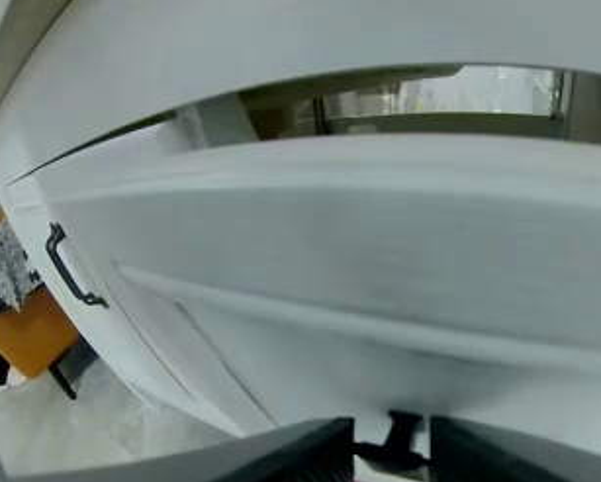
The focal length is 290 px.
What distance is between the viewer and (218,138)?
16.3 cm

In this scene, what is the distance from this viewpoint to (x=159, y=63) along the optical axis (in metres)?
0.13

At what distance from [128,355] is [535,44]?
595 mm

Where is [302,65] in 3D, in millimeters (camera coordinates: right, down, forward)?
(-2, -59, 96)

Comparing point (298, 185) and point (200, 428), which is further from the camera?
point (200, 428)

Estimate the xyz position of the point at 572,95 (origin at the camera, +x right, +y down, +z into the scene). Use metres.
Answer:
(0.330, -0.207, 0.258)

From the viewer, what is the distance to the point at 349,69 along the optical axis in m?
0.09

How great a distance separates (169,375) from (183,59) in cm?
40.8

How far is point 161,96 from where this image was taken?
137 millimetres

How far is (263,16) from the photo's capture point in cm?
9.5

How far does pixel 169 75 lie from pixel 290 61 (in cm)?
6.4

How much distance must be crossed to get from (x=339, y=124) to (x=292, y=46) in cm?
45.1

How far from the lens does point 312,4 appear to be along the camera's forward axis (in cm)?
8.5

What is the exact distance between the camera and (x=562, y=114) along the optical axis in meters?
0.29

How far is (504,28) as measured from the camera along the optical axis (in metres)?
0.06

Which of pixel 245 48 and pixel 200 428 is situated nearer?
pixel 245 48

